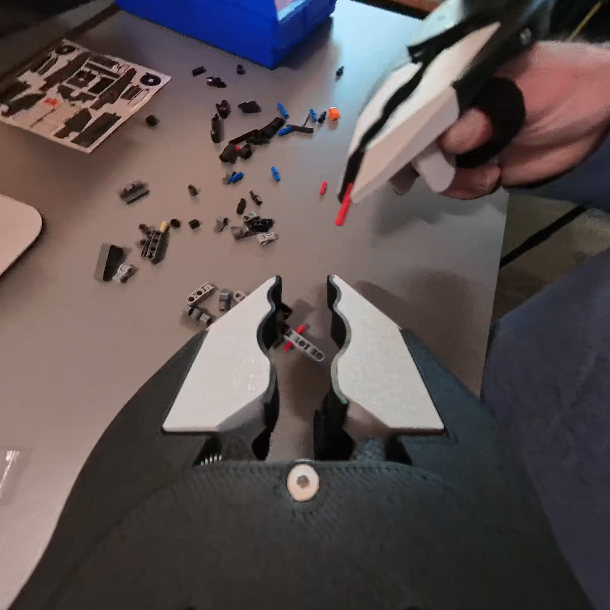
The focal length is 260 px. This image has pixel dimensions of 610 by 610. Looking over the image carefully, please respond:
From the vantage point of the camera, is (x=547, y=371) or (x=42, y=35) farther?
(x=42, y=35)

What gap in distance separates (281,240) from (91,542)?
221 millimetres

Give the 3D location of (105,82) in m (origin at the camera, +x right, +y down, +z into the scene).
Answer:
(-0.242, -0.270, 0.311)

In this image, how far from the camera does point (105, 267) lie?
0.211m

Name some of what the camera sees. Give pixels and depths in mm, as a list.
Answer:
- grey beam (305, 342): 197 mm
- sticker sheet (76, 95): 299 mm
- blue bin (231, 23): 312 mm
- red pin (342, 211): 145 mm

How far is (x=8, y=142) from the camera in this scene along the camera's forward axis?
0.873 ft

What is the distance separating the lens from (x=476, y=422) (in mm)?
64

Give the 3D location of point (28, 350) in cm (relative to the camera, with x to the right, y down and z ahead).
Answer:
(-20.7, 3.4, 19.2)

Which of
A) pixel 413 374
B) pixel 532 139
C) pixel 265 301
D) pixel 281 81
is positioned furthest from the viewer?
pixel 281 81

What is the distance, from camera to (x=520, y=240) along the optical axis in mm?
1421

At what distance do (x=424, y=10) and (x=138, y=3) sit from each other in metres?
1.364

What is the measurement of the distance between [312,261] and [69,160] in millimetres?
272

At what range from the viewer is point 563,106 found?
0.479 feet

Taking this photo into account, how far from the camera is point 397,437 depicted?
0.061 meters

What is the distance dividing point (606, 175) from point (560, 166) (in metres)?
0.029

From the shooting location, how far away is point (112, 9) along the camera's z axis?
14.65 inches

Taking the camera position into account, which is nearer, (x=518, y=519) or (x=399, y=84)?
(x=518, y=519)

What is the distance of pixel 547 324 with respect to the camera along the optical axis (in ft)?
0.605
